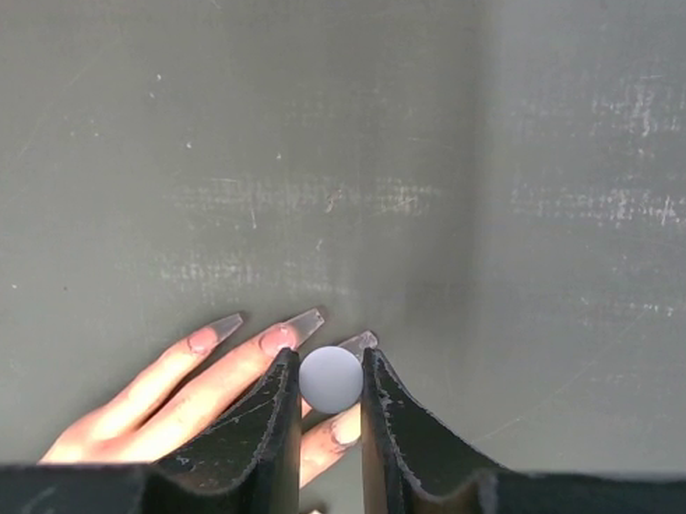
**Guess how far the spot at <560, 442> is from the lens. Answer in m.**
0.173

**What's the depth of the spot at <492, 111> in this frame? Answer in m.**
0.155

**For this image, is the camera closer to the spot at <595, 391> or not, when compared with the spot at <95, 217>?**
Yes.

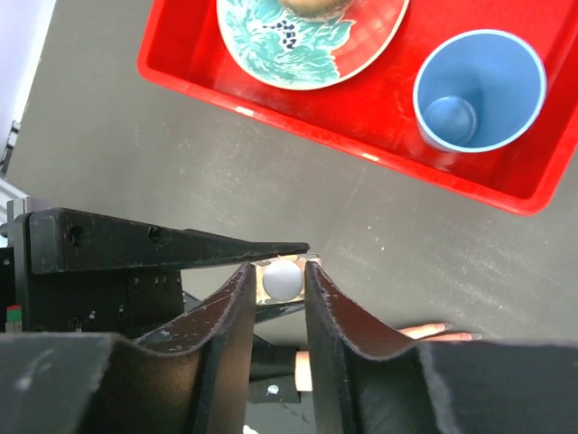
**Guess how far the spot at <184, 336> is from the lens. Answer in m.**
0.073

**What's the depth of the spot at <425, 74> in this frame? Answer in m.**
0.276

**For this image, is the camera closer to the spot at <16, 262> or not, when compared with the spot at <27, 183>?**
Yes.

